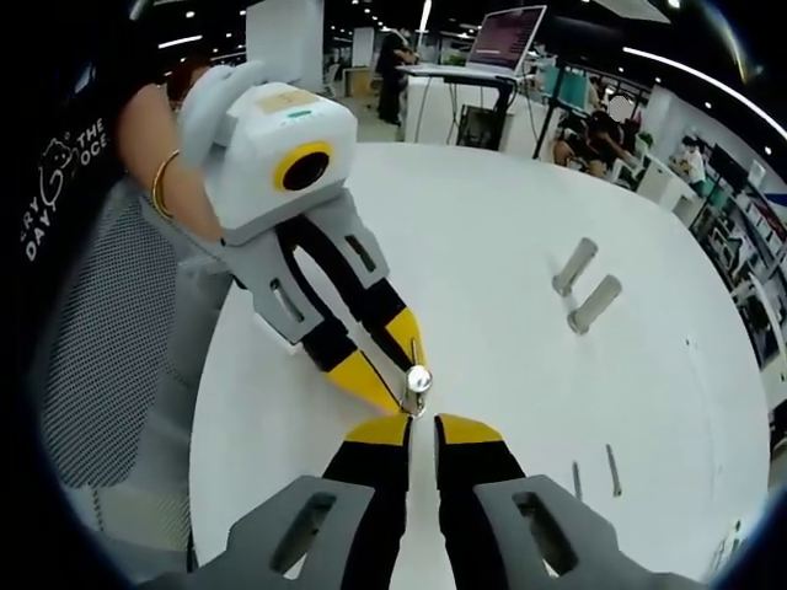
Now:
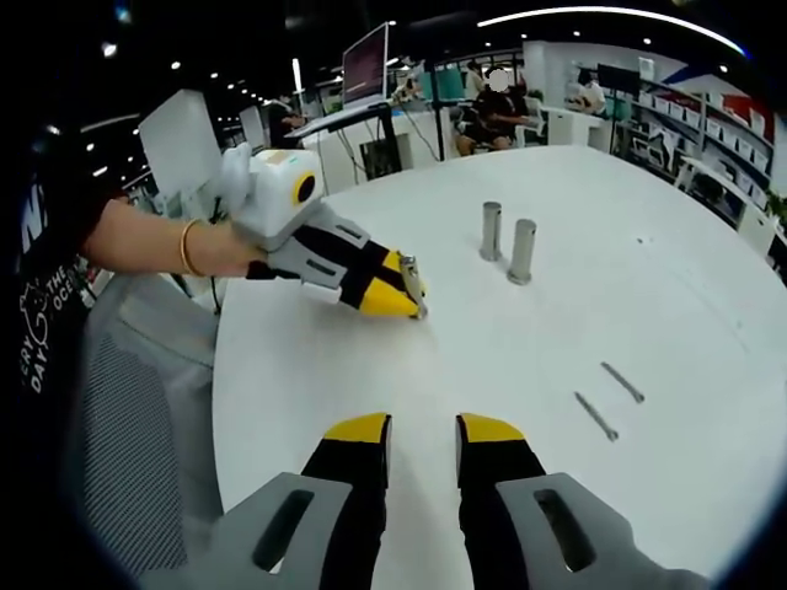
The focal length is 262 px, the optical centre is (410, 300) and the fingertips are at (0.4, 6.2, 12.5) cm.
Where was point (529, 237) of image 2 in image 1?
[609, 297]
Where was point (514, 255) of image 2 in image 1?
[585, 303]
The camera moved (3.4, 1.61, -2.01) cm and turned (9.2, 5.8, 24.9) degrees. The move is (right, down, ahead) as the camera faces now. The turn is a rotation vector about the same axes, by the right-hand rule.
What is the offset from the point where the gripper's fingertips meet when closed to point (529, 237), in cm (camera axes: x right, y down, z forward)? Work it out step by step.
Same point in image 1: (609, 297)
Lens distortion: too large to triangulate
Depth: about 21.4 cm
Right of the camera: about 10.8 cm
Down from the camera: about -5.7 cm
Offset = (right, down, depth) - fingertips = (10.8, -5.7, 21.4) - (0.4, 6.2, 12.5) = (10.4, -11.9, 8.9) cm
Between the fingers? no
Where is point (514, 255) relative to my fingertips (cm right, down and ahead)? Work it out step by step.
Same point in image 1: (585, 303)
Lens distortion: too large to triangulate
Depth: about 23.8 cm
Right of the camera: about 10.1 cm
Down from the camera: about -4.4 cm
Offset = (right, down, depth) - fingertips = (10.1, -4.4, 23.8) - (0.4, 6.2, 12.5) = (9.7, -10.6, 11.3) cm
Between the fingers? no
